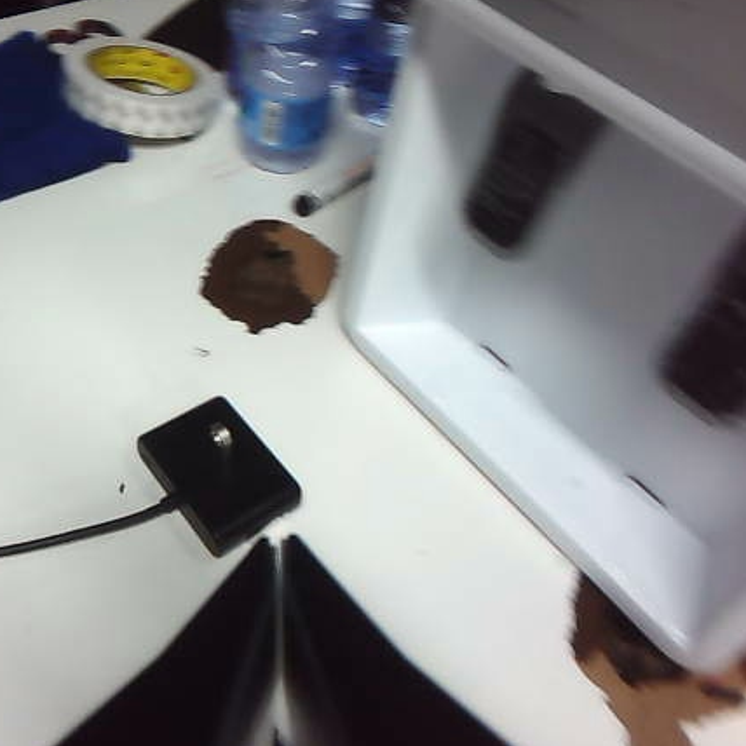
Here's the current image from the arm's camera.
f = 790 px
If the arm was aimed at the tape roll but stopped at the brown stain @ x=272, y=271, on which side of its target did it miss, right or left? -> Right.
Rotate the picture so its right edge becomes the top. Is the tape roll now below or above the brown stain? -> Below.
